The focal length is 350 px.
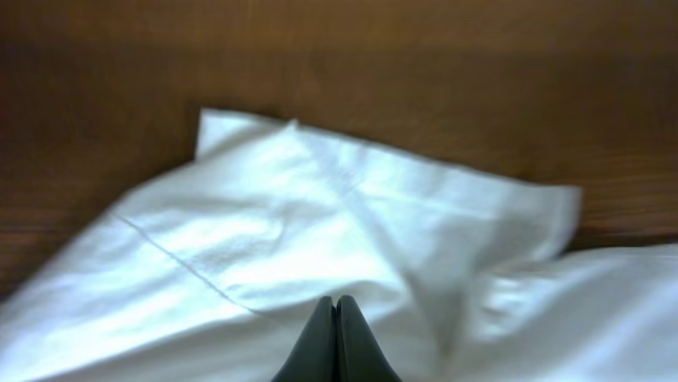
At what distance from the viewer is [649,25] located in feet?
0.548

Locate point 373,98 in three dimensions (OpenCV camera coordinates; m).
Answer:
(0.014, -0.041, 0.149)

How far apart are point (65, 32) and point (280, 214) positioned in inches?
4.24

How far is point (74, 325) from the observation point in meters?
0.136

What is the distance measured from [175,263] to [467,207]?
129mm

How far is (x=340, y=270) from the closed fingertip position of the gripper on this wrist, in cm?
5.4

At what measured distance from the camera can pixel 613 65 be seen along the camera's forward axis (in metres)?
0.166

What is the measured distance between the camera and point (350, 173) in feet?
0.484

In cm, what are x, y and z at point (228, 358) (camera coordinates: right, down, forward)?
(-4.8, 7.1, 14.6)

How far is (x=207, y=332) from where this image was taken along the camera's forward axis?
0.477ft

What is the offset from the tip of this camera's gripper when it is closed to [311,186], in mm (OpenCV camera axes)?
(-11, -36, 49)

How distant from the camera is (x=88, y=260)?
5.34 inches

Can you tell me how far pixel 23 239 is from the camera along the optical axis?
0.436 feet

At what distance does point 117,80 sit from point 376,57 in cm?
10.5

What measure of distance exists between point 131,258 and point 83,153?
0.045 meters

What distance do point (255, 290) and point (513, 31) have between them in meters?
0.164

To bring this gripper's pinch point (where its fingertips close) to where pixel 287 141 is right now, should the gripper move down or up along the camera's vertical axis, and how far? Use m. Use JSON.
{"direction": "up", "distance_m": 0.055}

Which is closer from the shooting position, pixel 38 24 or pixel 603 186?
pixel 38 24

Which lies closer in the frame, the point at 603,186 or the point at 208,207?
the point at 208,207

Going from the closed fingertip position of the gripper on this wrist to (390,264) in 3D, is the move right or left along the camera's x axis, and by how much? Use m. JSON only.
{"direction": "right", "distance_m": 0.023}

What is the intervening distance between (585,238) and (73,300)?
232 millimetres

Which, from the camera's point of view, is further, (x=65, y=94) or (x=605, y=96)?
(x=605, y=96)

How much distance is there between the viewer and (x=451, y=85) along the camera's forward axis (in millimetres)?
154

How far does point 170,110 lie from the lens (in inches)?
5.42

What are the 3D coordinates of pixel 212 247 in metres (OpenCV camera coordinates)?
(-0.053, 0.023, 0.141)
